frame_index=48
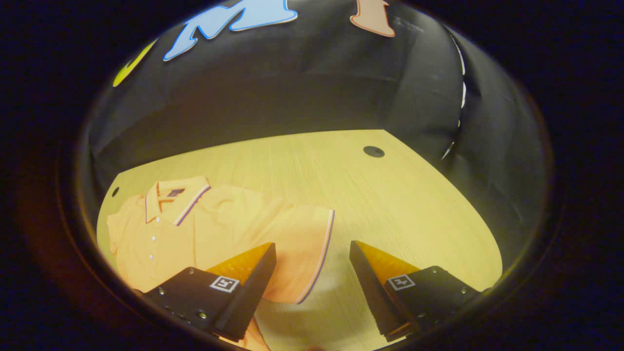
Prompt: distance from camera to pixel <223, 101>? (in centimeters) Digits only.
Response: 27.9

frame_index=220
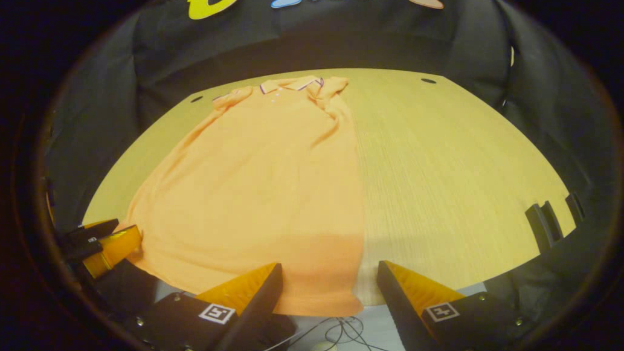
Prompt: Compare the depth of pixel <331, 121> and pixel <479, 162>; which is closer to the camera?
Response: pixel <479, 162>

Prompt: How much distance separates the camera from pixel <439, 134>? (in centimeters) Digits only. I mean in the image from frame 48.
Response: 39.0

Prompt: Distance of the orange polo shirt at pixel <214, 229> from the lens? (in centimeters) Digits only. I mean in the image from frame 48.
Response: 17.2

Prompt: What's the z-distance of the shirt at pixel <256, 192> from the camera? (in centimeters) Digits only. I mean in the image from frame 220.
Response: 21.3

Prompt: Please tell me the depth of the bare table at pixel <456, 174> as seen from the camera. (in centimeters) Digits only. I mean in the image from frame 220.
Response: 19.7

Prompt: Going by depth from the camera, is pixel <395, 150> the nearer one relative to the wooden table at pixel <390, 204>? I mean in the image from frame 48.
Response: No

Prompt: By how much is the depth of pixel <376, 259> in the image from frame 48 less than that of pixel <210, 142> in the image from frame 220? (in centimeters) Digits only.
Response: 20.2

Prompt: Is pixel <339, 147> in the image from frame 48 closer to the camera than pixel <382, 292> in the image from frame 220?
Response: No

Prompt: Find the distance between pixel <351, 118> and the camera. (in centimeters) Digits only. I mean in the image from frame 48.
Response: 41.0

